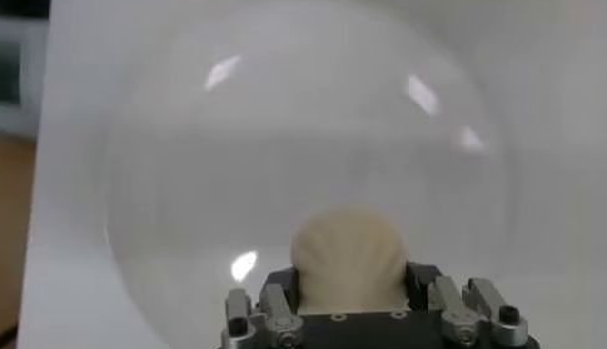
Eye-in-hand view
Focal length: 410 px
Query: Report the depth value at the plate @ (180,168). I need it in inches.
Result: about 13.1in
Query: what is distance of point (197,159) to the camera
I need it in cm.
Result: about 33.6cm
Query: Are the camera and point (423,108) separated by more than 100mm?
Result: yes
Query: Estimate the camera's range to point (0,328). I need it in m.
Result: about 1.035m
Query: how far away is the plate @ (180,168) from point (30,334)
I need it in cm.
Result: about 16.7cm
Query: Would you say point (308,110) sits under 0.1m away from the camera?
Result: no
